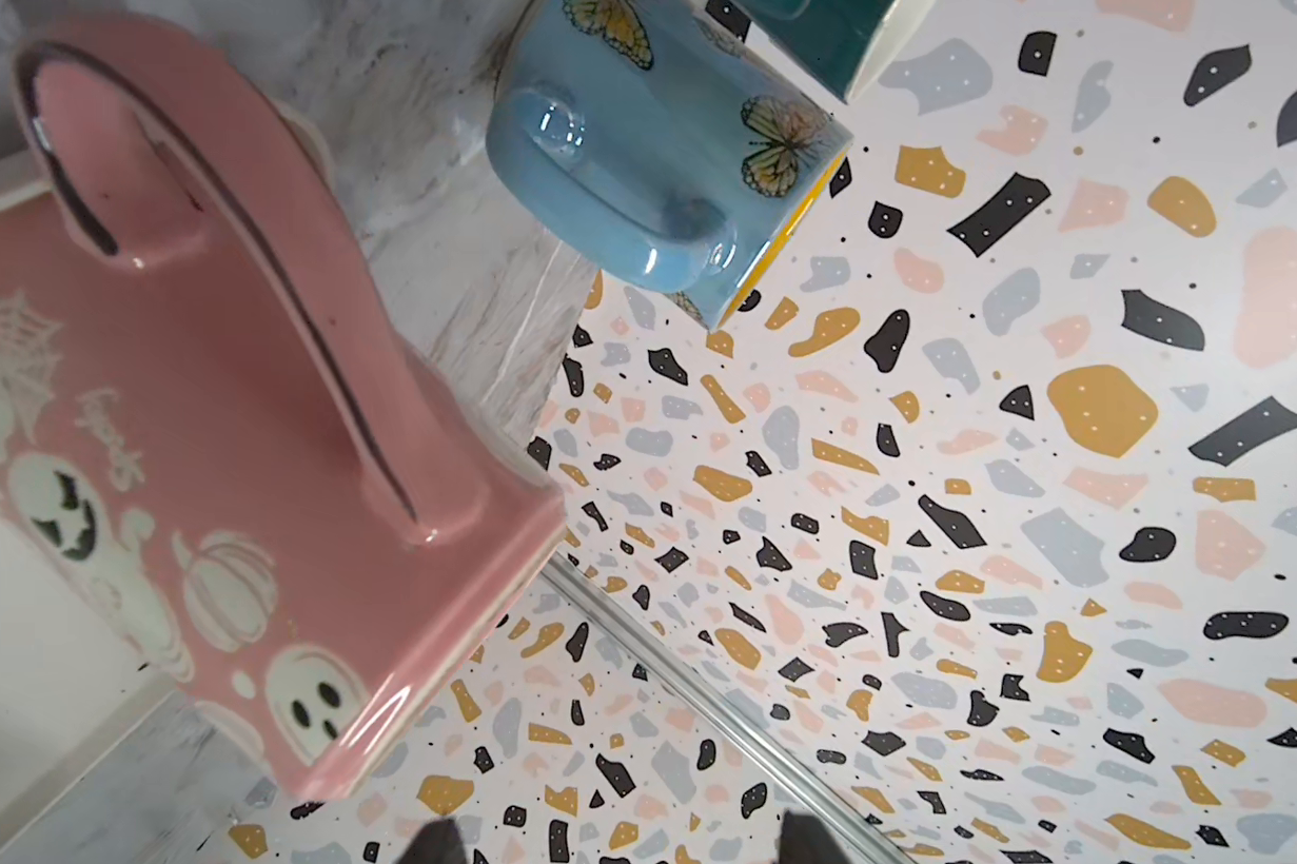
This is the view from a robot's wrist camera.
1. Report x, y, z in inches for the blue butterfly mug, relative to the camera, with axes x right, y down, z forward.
(0.4, -3.9, 9.3)
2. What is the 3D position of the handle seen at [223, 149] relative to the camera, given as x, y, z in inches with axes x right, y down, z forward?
(-2.4, -1.7, 4.1)
